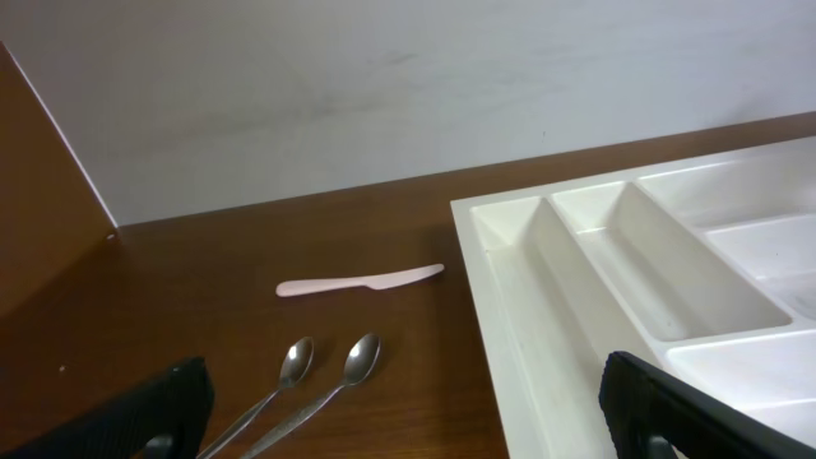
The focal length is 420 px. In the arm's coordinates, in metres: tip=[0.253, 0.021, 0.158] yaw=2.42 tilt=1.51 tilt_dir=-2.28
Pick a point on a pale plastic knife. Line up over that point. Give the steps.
Pale plastic knife: pixel (386, 281)
Spot straight below the gripper: below the image
Error right in the image ≈ -0.052 m
Error up in the image ≈ 0.266 m
Image right, in the arm's axes = (cos(yaw), sin(yaw)) = (cos(2.42), sin(2.42)) = (-0.751, 0.661)
Image up, in the arm's axes = (-sin(yaw), cos(yaw)) = (-0.661, -0.751)
Move = error right × image right + error up × image up = -0.052 × (-0.751, 0.661) + 0.266 × (-0.661, -0.751) = (-0.137, -0.234) m
Goal = tip + move = (0.253, 0.021) + (-0.137, -0.234) = (0.116, -0.213) m
Distance to move = √((-0.137)² + (-0.234)²) = 0.271 m
Lined up before moving (within 0.02 m)? 0.271 ≥ 0.02, so no
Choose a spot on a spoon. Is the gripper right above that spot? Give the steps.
Spoon: pixel (364, 352)
Spot straight below the gripper: below the image
Error right in the image ≈ -0.063 m
Error up in the image ≈ 0.162 m
Image right, in the arm's axes = (cos(yaw), sin(yaw)) = (cos(2.42), sin(2.42)) = (-0.751, 0.661)
Image up, in the arm's axes = (-sin(yaw), cos(yaw)) = (-0.661, -0.751)
Move = error right × image right + error up × image up = -0.063 × (-0.751, 0.661) + 0.162 × (-0.661, -0.751) = (-0.060, -0.163) m
Goal = tip + move = (0.253, 0.021) + (-0.060, -0.163) = (0.193, -0.142) m
Distance to move = √((-0.060)² + (-0.163)²) = 0.174 m
Lined up (within 0.02 m)? 0.174 ≥ 0.02, so no
